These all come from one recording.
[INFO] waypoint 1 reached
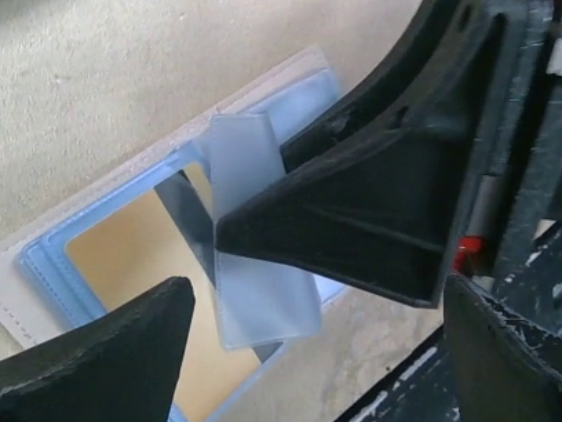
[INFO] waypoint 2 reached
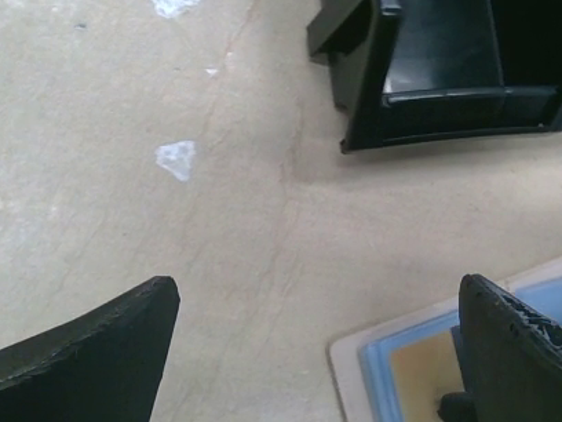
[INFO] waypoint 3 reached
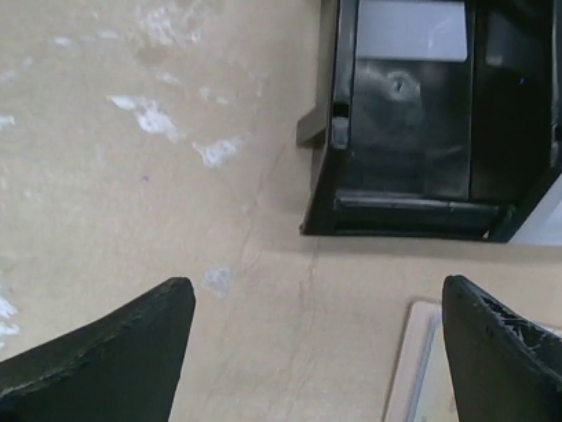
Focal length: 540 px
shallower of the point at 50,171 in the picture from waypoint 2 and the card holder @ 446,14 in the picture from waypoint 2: the point at 50,171 in the picture from waypoint 2
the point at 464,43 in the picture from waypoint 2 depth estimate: 0.273 m
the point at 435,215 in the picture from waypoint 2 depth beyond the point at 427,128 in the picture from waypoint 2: 0.037 m
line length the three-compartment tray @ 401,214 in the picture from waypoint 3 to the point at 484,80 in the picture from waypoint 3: 0.109 m
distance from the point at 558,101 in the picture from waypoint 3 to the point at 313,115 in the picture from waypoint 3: 0.119 m
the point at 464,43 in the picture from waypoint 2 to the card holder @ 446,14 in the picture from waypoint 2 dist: 0.018 m
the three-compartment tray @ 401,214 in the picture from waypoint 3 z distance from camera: 0.271 m
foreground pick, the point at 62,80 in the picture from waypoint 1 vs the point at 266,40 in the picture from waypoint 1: the point at 62,80 in the picture from waypoint 1
